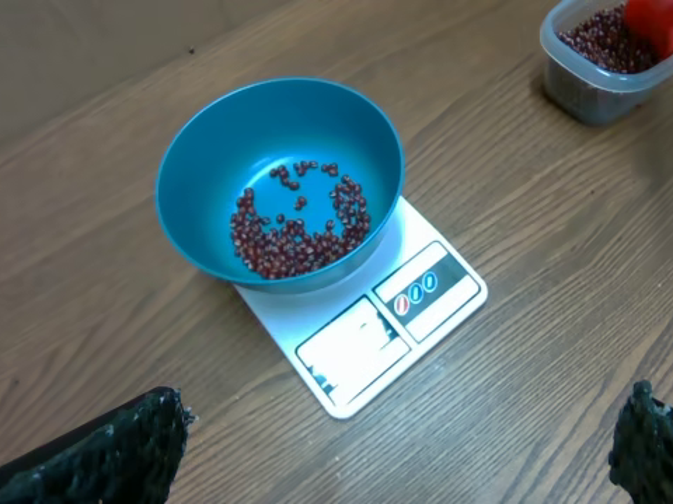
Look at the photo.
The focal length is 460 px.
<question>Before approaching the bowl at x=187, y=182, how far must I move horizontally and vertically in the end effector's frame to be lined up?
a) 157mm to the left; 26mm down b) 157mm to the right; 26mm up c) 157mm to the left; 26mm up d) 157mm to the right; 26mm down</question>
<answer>a) 157mm to the left; 26mm down</answer>
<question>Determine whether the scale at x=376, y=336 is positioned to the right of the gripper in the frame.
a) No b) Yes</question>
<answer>a) No</answer>
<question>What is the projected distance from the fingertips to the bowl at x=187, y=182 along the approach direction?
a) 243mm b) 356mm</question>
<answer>a) 243mm</answer>
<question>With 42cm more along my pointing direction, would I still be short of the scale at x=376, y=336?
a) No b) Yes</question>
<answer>a) No</answer>
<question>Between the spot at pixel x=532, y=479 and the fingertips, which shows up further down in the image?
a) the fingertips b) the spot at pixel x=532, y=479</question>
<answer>b) the spot at pixel x=532, y=479</answer>
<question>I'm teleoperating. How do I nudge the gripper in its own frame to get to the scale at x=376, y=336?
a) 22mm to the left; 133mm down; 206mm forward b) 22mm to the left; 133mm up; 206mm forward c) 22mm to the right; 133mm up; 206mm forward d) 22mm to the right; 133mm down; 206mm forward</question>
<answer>a) 22mm to the left; 133mm down; 206mm forward</answer>
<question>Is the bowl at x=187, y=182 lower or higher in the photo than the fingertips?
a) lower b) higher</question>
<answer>b) higher</answer>
